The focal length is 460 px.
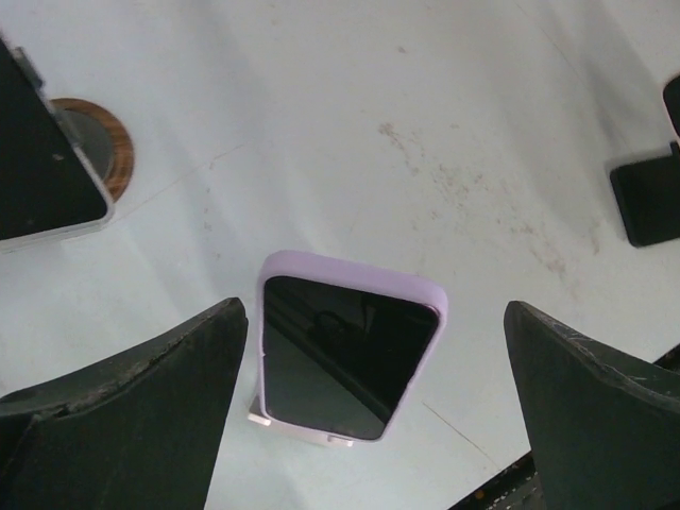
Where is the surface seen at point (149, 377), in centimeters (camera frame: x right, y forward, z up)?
(-3.7, 9.2, -2.4)

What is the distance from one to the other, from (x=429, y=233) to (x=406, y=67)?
0.138 meters

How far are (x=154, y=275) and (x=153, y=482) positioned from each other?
266 millimetres

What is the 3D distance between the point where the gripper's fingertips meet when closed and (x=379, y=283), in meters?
0.018

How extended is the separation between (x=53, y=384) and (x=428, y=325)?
0.123 m

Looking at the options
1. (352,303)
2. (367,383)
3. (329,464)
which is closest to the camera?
(352,303)

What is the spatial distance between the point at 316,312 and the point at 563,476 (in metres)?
0.106

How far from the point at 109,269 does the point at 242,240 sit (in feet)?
0.311

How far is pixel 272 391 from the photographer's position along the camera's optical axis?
0.245 m

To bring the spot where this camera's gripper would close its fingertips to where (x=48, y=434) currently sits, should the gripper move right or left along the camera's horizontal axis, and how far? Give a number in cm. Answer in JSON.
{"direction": "left", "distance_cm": 5.0}

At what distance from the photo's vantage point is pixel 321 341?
197mm

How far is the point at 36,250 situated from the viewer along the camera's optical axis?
34.0 centimetres

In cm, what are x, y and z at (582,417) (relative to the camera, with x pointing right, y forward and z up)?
(4.8, 8.6, -3.2)

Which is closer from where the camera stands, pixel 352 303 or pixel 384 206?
pixel 352 303

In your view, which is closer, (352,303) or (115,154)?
(352,303)

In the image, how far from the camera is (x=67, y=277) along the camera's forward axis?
0.338m

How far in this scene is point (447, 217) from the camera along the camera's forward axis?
0.351 metres

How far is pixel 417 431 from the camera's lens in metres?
0.328

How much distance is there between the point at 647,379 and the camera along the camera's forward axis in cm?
7.6

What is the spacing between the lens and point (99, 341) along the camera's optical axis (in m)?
0.332

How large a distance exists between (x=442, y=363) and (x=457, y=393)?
2.4 cm

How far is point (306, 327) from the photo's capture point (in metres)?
0.190

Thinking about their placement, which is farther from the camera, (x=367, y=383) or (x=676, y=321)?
(x=676, y=321)

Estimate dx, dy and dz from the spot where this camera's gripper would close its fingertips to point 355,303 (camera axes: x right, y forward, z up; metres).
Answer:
(-0.004, 0.023, 0.000)

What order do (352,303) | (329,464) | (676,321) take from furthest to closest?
(676,321)
(329,464)
(352,303)

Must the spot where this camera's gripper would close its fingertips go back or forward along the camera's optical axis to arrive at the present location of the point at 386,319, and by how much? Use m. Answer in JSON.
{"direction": "forward", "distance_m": 0.027}

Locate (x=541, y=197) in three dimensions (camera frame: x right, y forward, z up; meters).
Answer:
(0.163, 0.356, 0.047)
